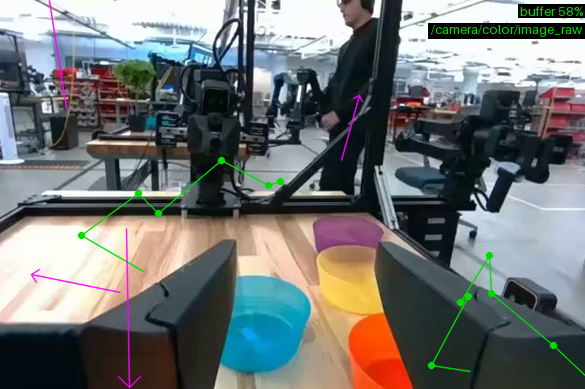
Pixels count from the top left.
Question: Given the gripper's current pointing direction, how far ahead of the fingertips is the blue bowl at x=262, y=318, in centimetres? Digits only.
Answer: 23.9

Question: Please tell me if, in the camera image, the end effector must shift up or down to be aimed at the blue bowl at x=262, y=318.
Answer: down

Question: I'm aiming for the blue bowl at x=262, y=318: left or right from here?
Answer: left

